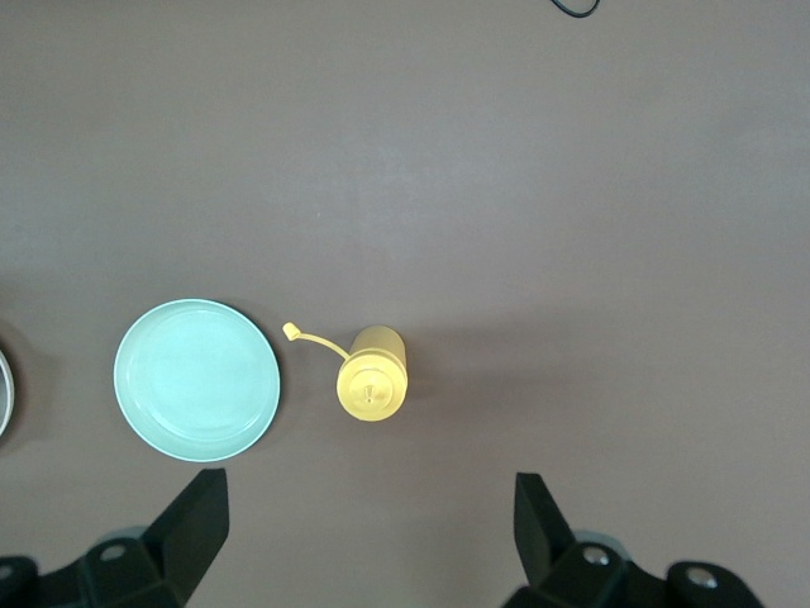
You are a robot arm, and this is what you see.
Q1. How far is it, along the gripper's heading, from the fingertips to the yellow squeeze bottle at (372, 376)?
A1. 25.7 cm.

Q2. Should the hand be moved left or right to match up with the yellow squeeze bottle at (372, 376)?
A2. Left.

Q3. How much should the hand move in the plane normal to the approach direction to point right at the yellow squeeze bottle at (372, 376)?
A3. Left: 1.7 cm / down: 3.1 cm.

